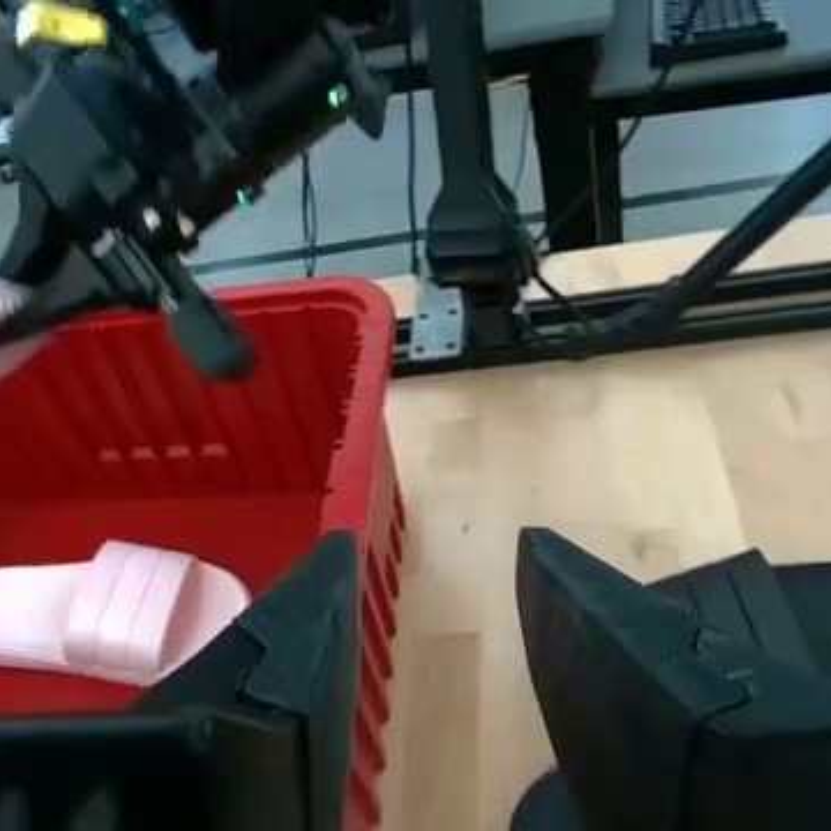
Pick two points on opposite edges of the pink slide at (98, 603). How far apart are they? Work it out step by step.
True size ≈ 9.5 cm
Endpoints: (88, 676), (107, 543)
Apparent size = √((107 - 88)² + (676 - 543)²) = 134 px
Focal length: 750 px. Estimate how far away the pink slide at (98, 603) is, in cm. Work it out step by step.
Depth = focal length · true size / apparent size = 750 · 9.5 / 134 = 53.2 cm
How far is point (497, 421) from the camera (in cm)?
66.6
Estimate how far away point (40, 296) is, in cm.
33.7
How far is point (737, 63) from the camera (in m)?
1.00
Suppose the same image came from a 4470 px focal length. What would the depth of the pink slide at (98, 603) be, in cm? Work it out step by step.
Depth = focal length · true size / apparent size = 4470 · 9.5 / 134 = 316.9 cm
